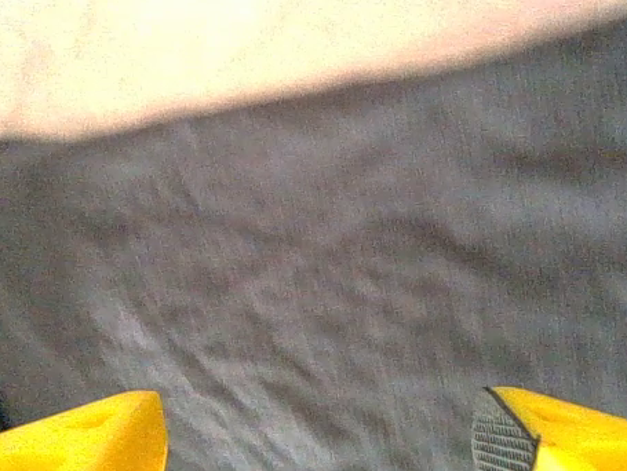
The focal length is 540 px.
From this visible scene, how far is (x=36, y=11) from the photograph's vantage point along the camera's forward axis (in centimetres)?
25.6

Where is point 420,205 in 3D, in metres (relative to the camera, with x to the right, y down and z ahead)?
(0.036, -0.010, 0.181)

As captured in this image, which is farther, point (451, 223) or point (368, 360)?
point (368, 360)

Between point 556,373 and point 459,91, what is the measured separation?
93 millimetres

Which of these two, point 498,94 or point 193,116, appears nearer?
point 498,94

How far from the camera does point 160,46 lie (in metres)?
0.222

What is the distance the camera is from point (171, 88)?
22.4cm

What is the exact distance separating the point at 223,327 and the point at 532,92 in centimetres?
15.6

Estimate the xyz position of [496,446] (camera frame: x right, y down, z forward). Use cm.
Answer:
(2.8, 3.2, 8.4)

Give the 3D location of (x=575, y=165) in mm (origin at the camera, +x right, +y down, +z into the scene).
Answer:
(75, -20, 154)

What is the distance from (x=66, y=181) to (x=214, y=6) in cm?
12.7

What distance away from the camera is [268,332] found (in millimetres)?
228

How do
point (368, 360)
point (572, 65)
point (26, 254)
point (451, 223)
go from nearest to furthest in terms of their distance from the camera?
point (572, 65), point (451, 223), point (368, 360), point (26, 254)

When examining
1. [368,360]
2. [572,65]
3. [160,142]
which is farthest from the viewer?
[160,142]

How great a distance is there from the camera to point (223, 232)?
8.94 inches

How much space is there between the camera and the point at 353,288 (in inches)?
7.93

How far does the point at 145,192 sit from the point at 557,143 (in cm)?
17.3

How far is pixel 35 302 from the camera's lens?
1.025 ft

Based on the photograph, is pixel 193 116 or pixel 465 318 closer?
pixel 465 318

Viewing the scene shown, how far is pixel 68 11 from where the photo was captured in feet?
0.804

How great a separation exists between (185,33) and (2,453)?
18.0cm

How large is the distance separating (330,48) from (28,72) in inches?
6.87

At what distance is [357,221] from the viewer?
194mm
